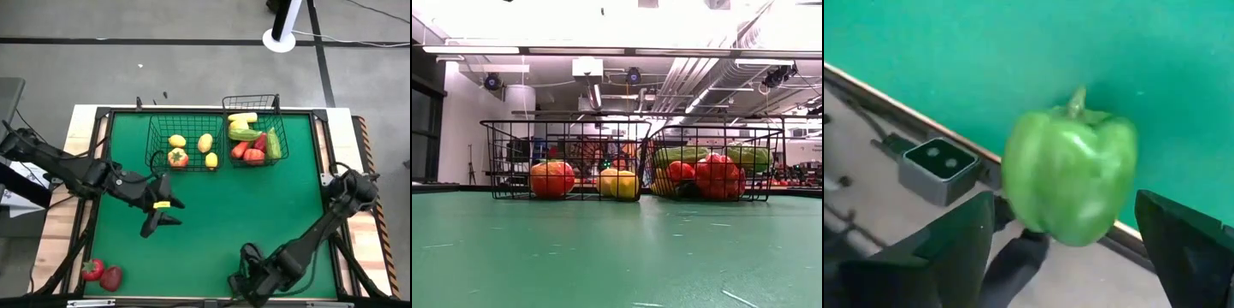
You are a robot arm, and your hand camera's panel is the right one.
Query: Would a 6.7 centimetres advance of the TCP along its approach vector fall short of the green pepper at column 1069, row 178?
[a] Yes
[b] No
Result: b
